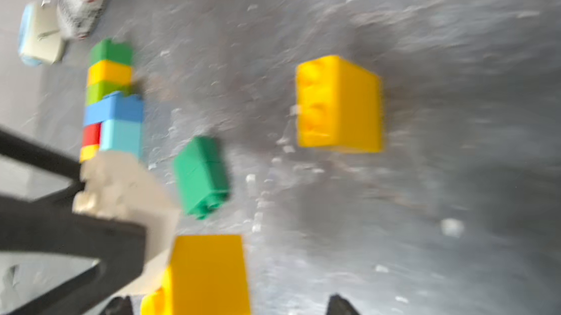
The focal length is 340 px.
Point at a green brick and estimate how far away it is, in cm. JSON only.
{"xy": [101, 89], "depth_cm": 32.4}
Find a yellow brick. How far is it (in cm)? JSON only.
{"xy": [201, 298], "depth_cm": 13.1}
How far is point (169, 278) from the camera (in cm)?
12.7
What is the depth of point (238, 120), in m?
0.221
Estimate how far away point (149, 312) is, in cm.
12.4
